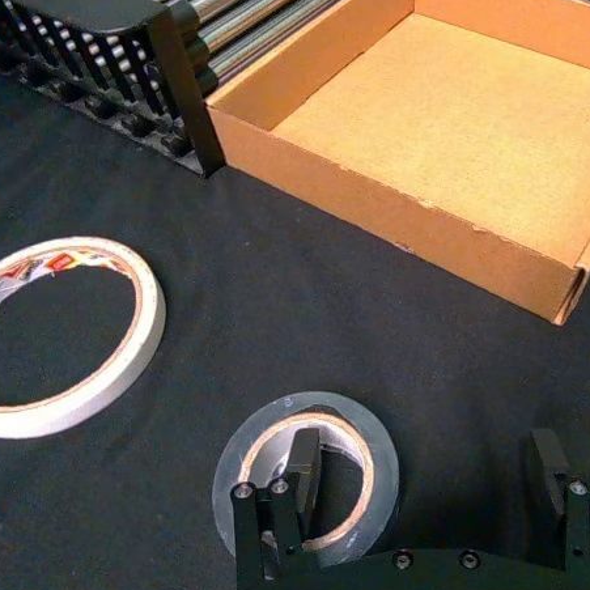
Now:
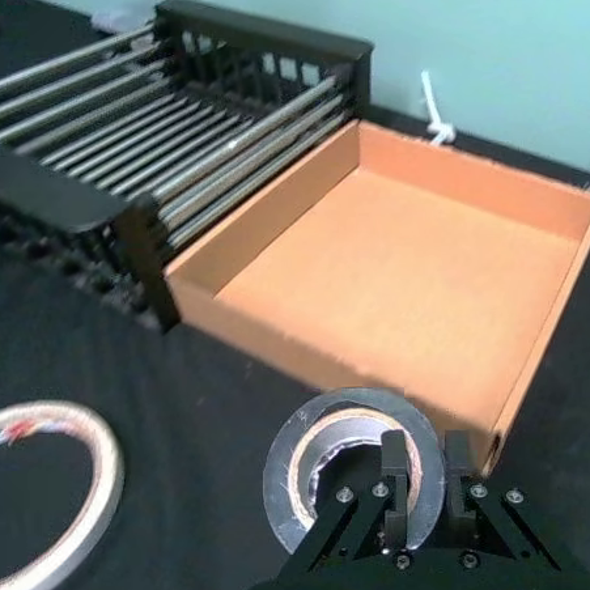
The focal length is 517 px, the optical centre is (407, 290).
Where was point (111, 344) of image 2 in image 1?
[152, 187]
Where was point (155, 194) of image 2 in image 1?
[192, 4]
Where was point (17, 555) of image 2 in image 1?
[71, 378]
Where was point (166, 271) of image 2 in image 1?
[208, 101]
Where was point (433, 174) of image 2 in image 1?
[500, 16]
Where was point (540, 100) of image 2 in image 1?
out of view
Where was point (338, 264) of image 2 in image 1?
[392, 112]
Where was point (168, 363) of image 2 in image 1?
[212, 205]
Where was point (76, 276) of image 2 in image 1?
[112, 119]
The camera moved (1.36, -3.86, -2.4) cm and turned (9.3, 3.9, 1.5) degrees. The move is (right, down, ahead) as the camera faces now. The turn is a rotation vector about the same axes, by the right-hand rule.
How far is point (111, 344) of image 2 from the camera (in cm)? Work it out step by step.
In image 1: (152, 187)
Lens distortion: small
Corrected for the turn = (152, 187) rotated by (-9.3, -3.9, -1.5) degrees = (110, 277)
Disparity in y = 277 − 344 = -67 px
Pixels from centre = 277 − 290 = -13 px
Depth = (focal length × move down − pixels from centre × move ahead) / disparity = (517 × (-3.86) − (-13) × (-2.4)) / (-67) = (-1995.62 − 31.2) / (-67) = -2026.82 / (-67) = 30.3 cm
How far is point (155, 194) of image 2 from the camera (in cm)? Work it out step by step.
In image 1: (192, 4)
Lens distortion: small
Corrected for the turn = (192, 4) rotated by (-9.3, -3.9, -1.5) degrees = (161, 104)
Disparity in y = 104 − 194 = -90 px
Pixels from centre = 104 − 290 = -186 px
Depth = (focal length × move down − pixels from centre × move ahead) / disparity = (517 × (-3.86) − (-186) × (-2.4)) / (-90) = (-1995.62 − 446.4) / (-90) = -2442.02 / (-90) = 27.1 cm
